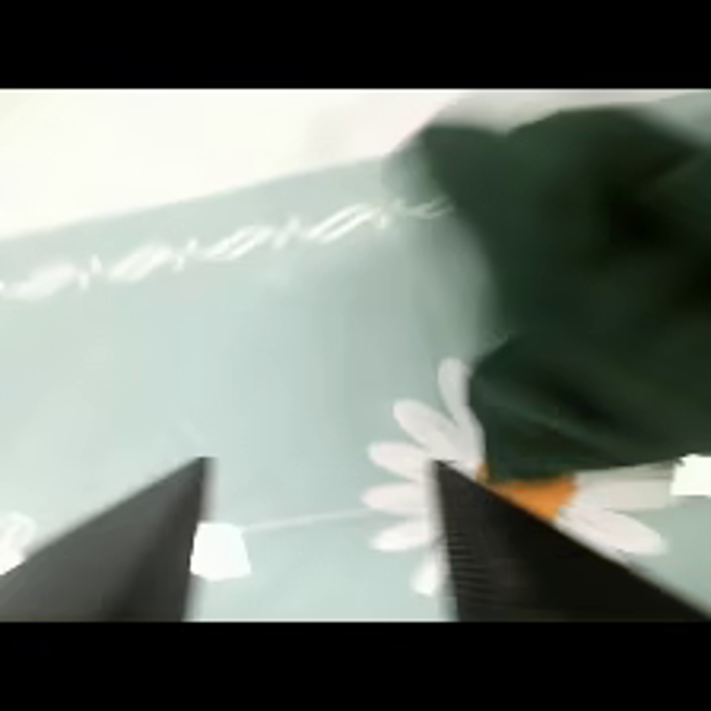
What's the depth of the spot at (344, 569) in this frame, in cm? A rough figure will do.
Somewhere near 31 cm.
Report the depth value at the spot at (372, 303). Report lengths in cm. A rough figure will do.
Around 26 cm.
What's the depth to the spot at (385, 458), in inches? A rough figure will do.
Depth: 11 in.
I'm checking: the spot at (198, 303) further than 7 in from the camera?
Yes
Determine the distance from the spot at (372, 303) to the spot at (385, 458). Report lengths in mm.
Close to 61 mm.
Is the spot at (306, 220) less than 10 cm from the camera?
No
